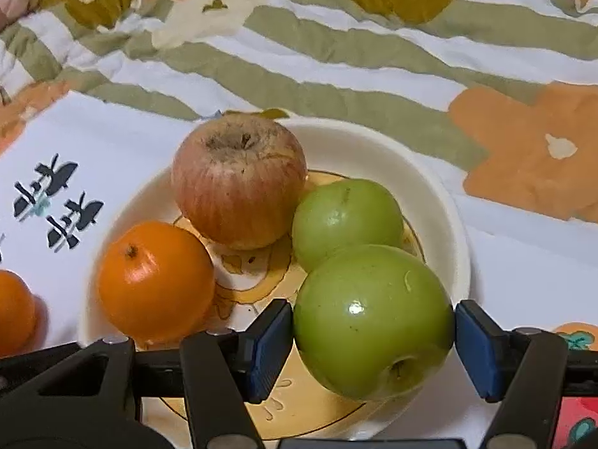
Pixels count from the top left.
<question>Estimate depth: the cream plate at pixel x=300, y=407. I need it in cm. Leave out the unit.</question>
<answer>19.6</answer>
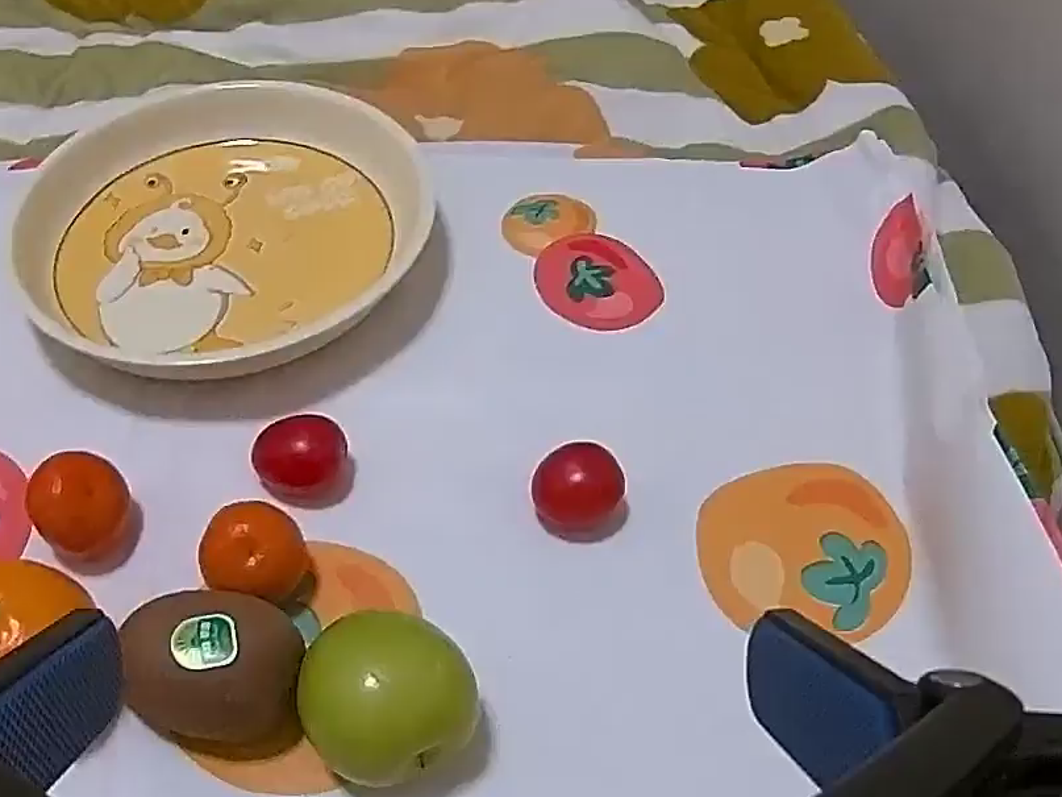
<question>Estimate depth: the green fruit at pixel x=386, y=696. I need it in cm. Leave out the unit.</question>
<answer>27.3</answer>
